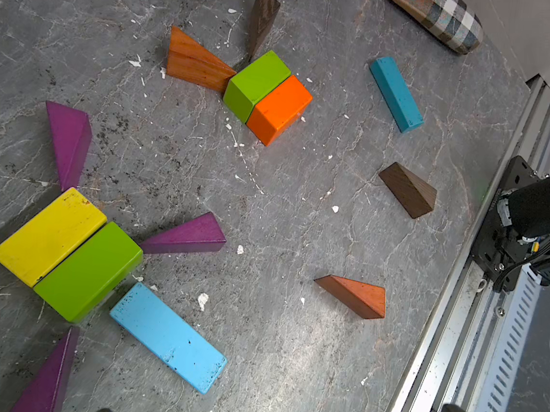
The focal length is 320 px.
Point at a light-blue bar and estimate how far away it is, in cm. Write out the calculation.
Location: (168, 335)
Edge pixels: (123, 297), (217, 378)
Size in the image = √((217 − 123)² + (378 − 297)²) = 124 px
Physical size ≈ 8.6 cm
Distance = focal length × physical size ÷ size in the image = 320 × 8.6 ÷ 124 = 22.2 cm
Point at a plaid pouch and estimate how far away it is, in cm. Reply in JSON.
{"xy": [434, 11], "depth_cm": 44.2}
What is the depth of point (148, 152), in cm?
27.0
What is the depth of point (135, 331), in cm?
22.2
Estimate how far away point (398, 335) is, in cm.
32.4
